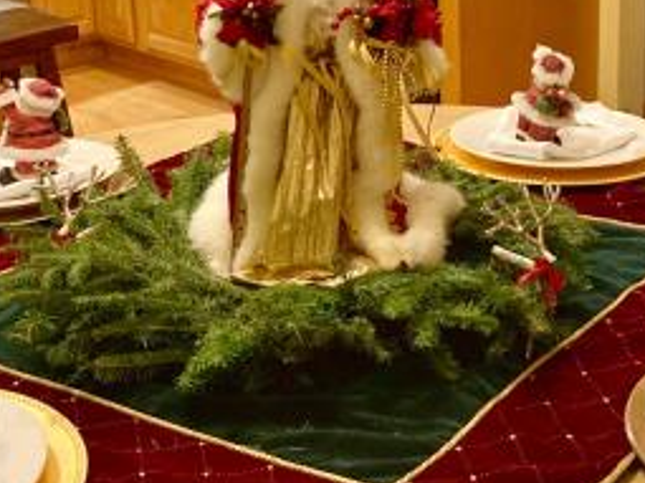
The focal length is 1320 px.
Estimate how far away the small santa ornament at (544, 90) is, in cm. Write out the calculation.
Edge pixels: (544, 44), (544, 143)
Physical size ≈ 12.6 cm
Apparent size = 143 − 44 = 99 px
Distance = focal length × physical size / apparent size = 1320 × 12.6 / 99 = 168.0 cm
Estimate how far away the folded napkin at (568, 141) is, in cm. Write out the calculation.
Edge pixels: (487, 135), (636, 135)
Physical size ≈ 19.1 cm
Apparent size = 636 − 487 = 149 px
Distance = focal length × physical size / apparent size = 1320 × 19.1 / 149 = 169.2 cm
